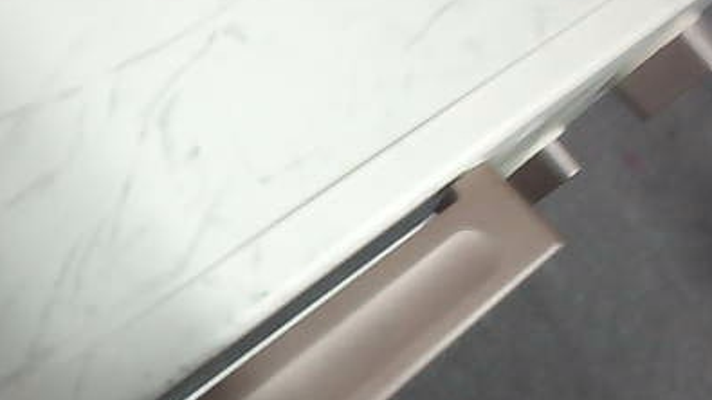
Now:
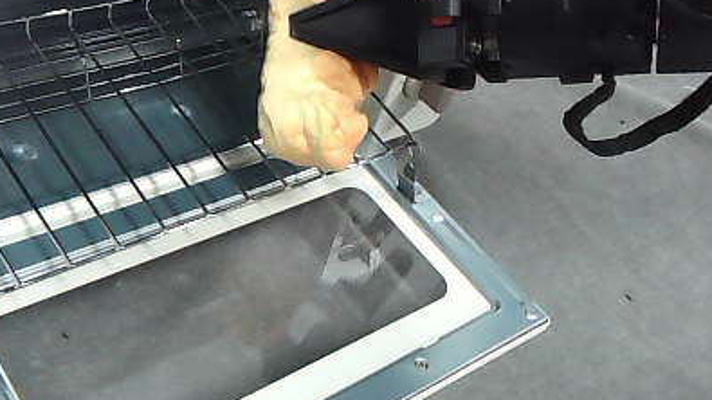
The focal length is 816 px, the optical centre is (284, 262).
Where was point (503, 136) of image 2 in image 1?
[577, 149]
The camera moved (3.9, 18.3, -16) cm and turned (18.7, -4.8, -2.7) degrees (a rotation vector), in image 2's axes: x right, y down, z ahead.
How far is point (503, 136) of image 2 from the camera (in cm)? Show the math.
In image 1: (577, 149)
Lens distortion: small
With the camera's turn undone = (577, 149) rotated by (-18.7, 4.8, 2.7) degrees = (660, 435)
Parallax in y = 435 - 136 = 299 px
Pixels from centre = 435 - 262 = 173 px
Depth = (focal length * move down - pixels from centre * move ahead) / parallax = (816 * 18.3 - 173 * (-16)) / 299 = (14932.8 - (-2768)) / 299 = 17700.8 / 299 = 59.2 cm
